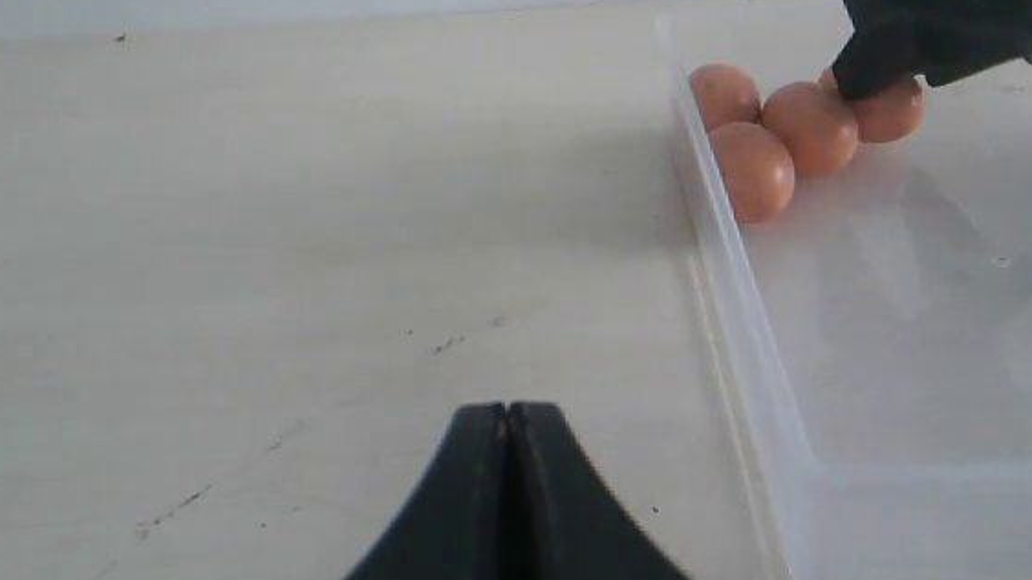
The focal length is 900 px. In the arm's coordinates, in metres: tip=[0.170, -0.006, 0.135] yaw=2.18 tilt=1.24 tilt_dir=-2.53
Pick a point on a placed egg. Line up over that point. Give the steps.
Placed egg: at (754, 165)
Going straight down, the gripper lands: below the picture
Offset right in the picture ~ 0.112 m
Offset up in the picture ~ 0.261 m
Picture right, in the arm's axes = (cos(yaw), sin(yaw)) = (cos(2.18), sin(2.18)) = (-0.572, 0.820)
Picture up, in the arm's axes = (-sin(yaw), cos(yaw)) = (-0.820, -0.572)
Move = offset right * picture right + offset up * picture up = 0.112 * (-0.572, 0.820) + 0.261 * (-0.820, -0.572) = (-0.278, -0.057) m
Goal = tip + move = (0.170, -0.006) + (-0.278, -0.057) = (-0.108, -0.063) m
Length of the move = sqrt((-0.278)**2 + (-0.057)**2) = 0.284 m
Lined up before the move (within 0.02 m)? 0.284 >= 0.02, so no
